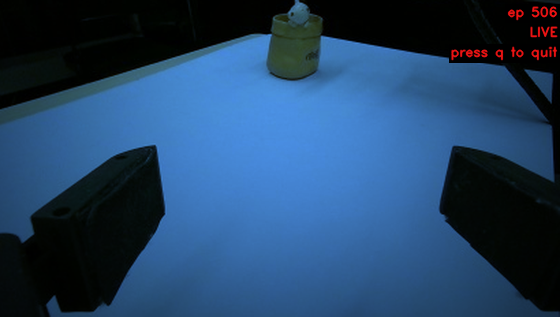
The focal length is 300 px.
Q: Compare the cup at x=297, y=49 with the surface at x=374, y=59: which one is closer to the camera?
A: The cup at x=297, y=49
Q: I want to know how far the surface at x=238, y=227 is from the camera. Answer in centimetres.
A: About 21.4 cm
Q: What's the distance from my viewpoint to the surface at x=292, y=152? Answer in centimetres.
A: About 29.2 cm
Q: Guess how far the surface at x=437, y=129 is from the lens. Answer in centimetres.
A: About 33.4 cm
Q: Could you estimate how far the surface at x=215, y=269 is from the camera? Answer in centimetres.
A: About 18.6 cm
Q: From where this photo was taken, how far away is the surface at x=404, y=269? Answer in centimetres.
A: About 18.9 cm
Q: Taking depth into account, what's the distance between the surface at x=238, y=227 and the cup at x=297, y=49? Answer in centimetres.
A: About 29.2 cm
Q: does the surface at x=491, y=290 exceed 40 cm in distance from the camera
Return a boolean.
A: False
